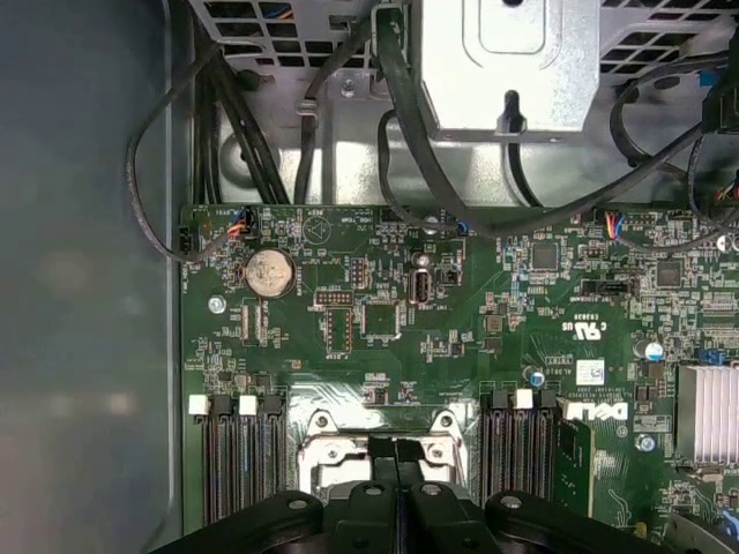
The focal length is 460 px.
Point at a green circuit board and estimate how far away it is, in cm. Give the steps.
Location: (398, 322)
Edge pixels: (183, 366), (676, 376)
Size in the image = sqrt((676 - 183)**2 + (376 - 366)**2) = 493 px
True size ~ 22.8 cm
Depth = focal length * true size / size in the image = 460 * 22.8 / 493 = 21.3 cm
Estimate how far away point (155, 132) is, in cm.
18.2
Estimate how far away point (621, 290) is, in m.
0.200
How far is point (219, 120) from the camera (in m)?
0.218
